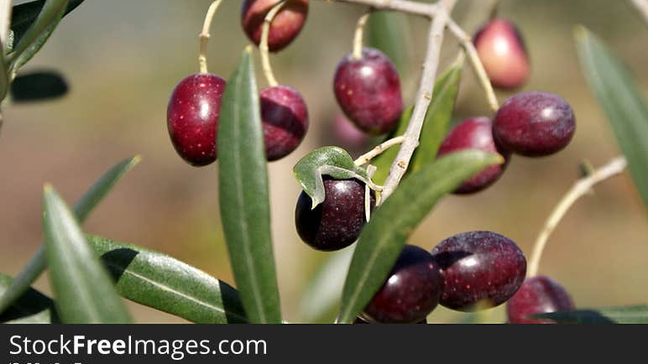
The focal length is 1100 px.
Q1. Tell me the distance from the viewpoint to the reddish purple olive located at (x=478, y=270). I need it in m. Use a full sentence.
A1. Seen from the camera, the reddish purple olive located at (x=478, y=270) lies at a depth of 0.224 m.

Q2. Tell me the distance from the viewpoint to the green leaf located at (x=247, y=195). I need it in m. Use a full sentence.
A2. Seen from the camera, the green leaf located at (x=247, y=195) lies at a depth of 0.201 m.

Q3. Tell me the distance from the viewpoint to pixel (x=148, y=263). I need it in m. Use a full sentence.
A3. Seen from the camera, pixel (x=148, y=263) lies at a depth of 0.228 m.

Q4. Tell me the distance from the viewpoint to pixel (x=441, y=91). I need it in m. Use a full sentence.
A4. Seen from the camera, pixel (x=441, y=91) lies at a depth of 0.307 m.

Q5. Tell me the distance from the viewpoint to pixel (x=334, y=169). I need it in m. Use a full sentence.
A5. Seen from the camera, pixel (x=334, y=169) lies at a depth of 0.221 m.

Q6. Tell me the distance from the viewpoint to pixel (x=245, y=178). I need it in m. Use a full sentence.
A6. Seen from the camera, pixel (x=245, y=178) lies at a depth of 0.200 m.

